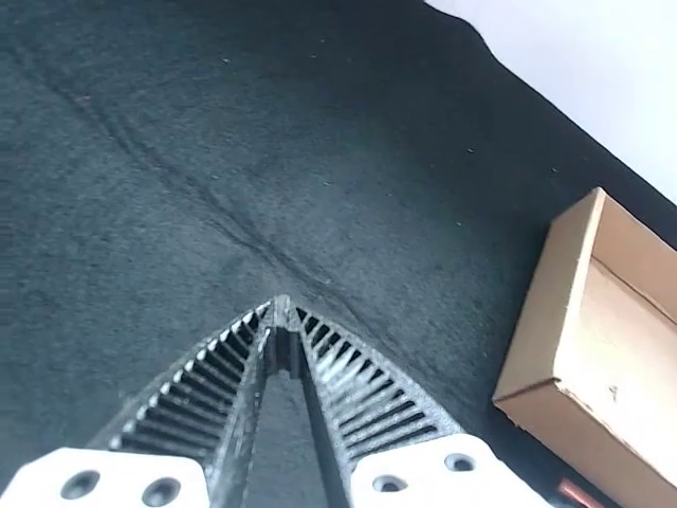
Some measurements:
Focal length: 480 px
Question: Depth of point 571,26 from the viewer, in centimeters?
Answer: Around 55.9 centimeters.

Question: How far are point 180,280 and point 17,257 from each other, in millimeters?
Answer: Estimated: 75 millimeters.

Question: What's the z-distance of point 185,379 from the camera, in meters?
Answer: It's 0.099 meters away.

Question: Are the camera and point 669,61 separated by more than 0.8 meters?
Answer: no

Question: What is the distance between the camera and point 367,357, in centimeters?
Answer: About 10.8 centimeters.

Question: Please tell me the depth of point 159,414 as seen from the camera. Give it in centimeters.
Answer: About 8.9 centimeters from the camera.

